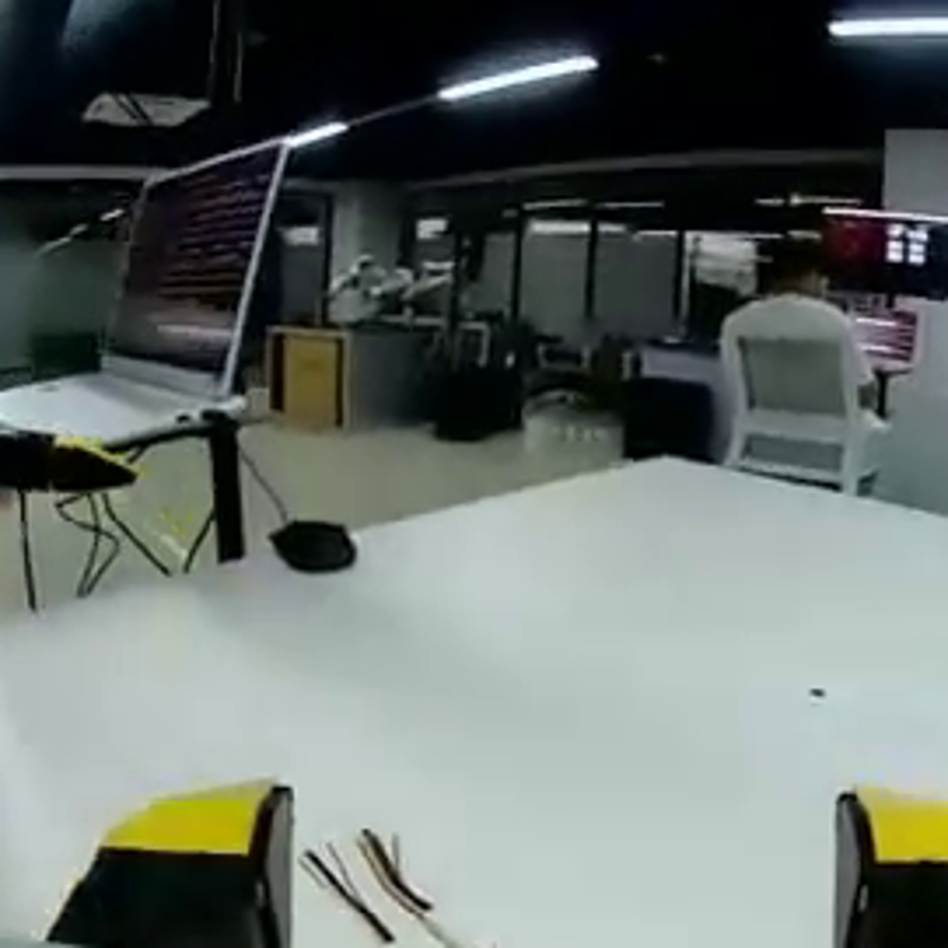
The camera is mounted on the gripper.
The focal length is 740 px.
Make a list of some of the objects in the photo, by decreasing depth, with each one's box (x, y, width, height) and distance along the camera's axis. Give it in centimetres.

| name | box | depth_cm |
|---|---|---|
| white office chair | [724, 332, 161, 161] | 247.8 |
| black computer mouse | [269, 521, 88, 53] | 66.6 |

